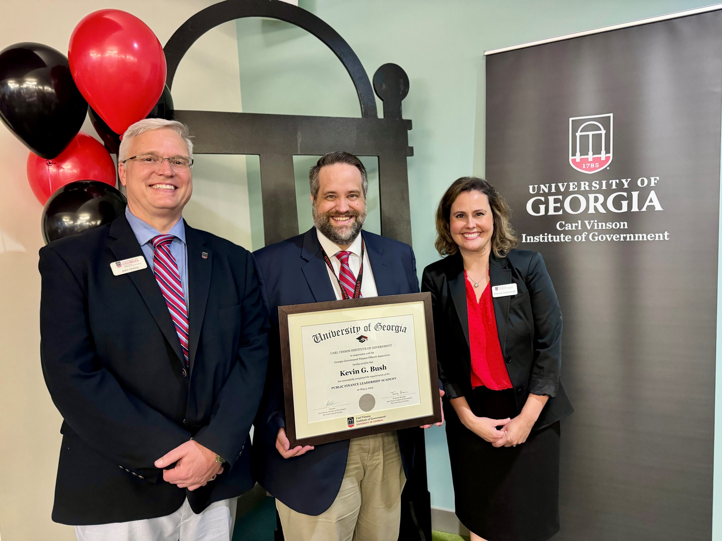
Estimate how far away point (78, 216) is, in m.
1.640
